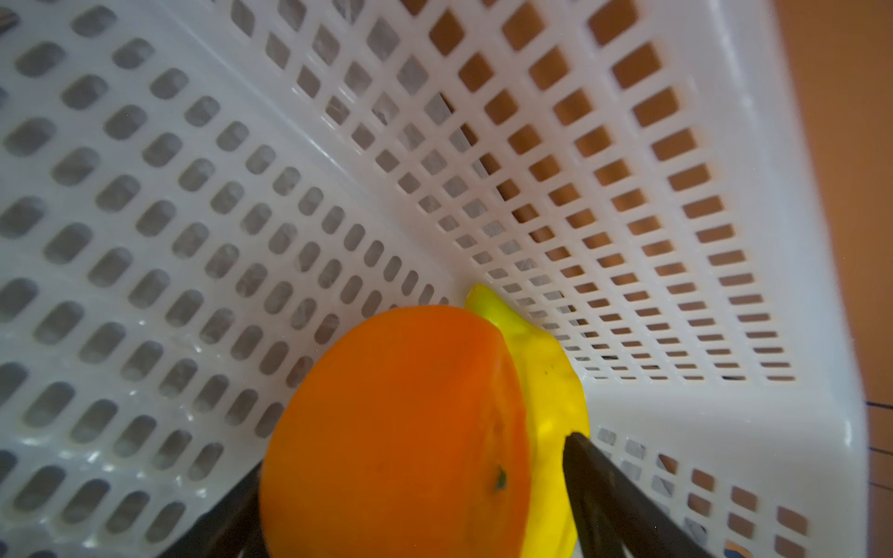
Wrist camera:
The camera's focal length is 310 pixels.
The left/right displacement of the banana near [549, 387] relative to the tool tip is 50 mm to the right.
The banana near [549, 387] lies ahead of the gripper tips, along the gripper axis, by 36 mm.
